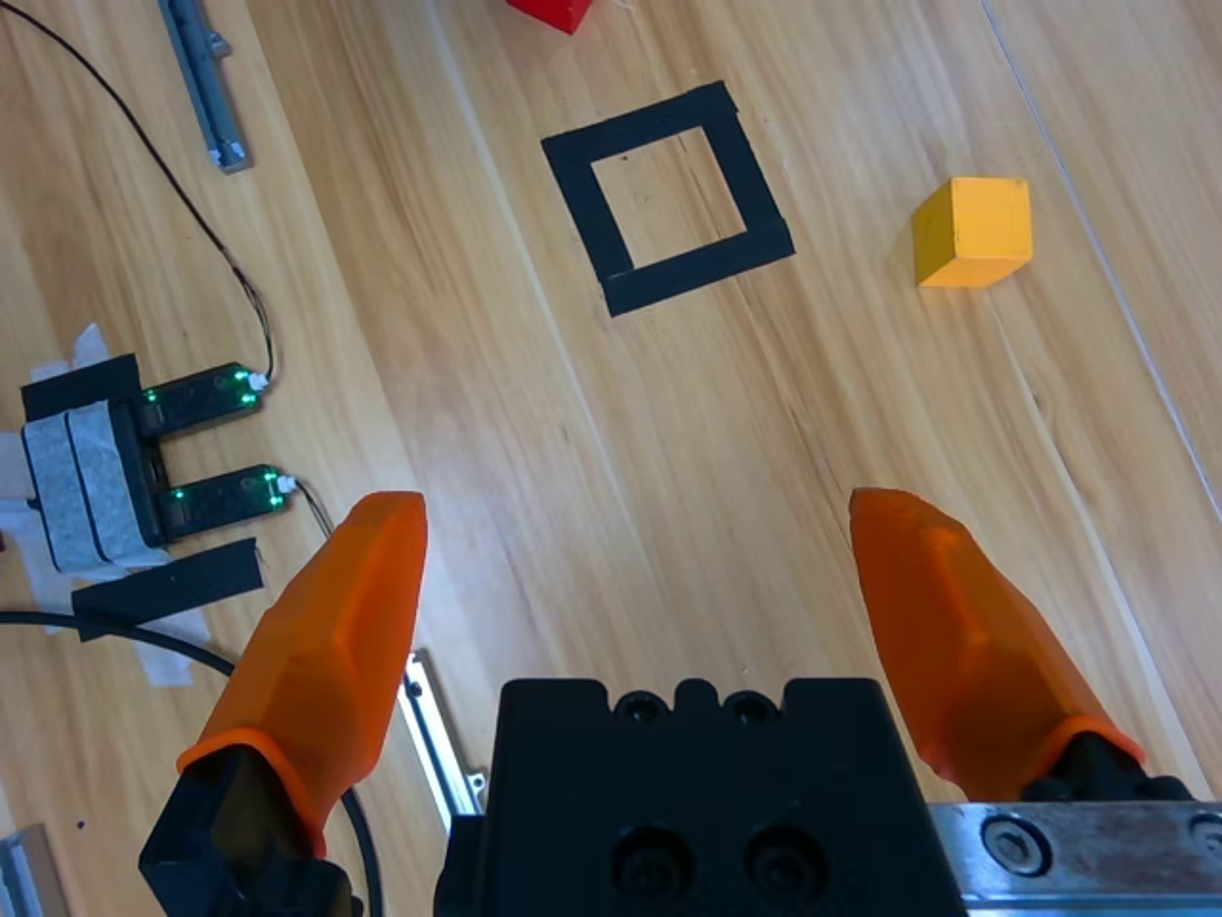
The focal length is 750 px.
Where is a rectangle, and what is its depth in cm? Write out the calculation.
Pixel: (697, 268)
Edges: (576, 229), (758, 165)
Apparent span = √((758 − 576)² + (229 − 165)²) = 193 px
Physical span ≈ 10.2 cm
Distance from the camera = focal length × physical span / apparent span = 750 × 10.2 / 193 = 39.6 cm
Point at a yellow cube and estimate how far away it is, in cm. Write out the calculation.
Pixel: (972, 234)
Edges: (911, 233), (1033, 233)
Apparent span = 1033 − 911 = 122 px
Physical span ≈ 5.7 cm
Distance from the camera = focal length × physical span / apparent span = 750 × 5.7 / 122 = 35.0 cm
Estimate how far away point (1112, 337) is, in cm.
38.9
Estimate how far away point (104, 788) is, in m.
0.344
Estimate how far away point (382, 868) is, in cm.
34.3
